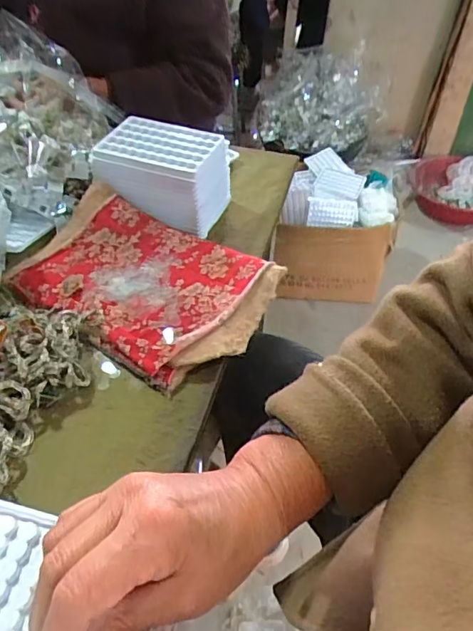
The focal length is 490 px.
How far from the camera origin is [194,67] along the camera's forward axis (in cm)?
82.2

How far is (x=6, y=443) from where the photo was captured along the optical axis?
364 millimetres

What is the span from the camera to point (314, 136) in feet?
5.63

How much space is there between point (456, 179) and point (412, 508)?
1828 millimetres

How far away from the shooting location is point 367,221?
1307mm

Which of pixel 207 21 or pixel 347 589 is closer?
pixel 347 589

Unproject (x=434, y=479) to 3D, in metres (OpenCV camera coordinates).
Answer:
(0.107, 0.089, 0.264)

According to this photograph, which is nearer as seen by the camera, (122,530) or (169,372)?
(122,530)

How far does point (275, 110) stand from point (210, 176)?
1326 mm

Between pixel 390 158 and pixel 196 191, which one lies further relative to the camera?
pixel 390 158

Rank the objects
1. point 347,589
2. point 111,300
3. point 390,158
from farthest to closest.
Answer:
point 390,158
point 111,300
point 347,589

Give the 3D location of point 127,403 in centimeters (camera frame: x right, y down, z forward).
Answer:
(-9.0, 7.2, 40.2)

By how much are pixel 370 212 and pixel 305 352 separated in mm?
915

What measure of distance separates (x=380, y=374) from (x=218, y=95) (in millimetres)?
732

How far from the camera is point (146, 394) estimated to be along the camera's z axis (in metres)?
0.41

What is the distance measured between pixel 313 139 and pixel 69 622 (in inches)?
68.06

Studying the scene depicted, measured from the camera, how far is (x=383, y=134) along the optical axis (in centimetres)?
186.4

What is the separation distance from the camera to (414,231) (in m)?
1.64

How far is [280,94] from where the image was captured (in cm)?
168.3

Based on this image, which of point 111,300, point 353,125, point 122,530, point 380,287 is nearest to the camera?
point 122,530

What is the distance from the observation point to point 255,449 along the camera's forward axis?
295 millimetres

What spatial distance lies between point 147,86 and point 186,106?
0.241 ft

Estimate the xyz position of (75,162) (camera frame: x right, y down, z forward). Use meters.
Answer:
(-0.177, -0.169, 0.538)
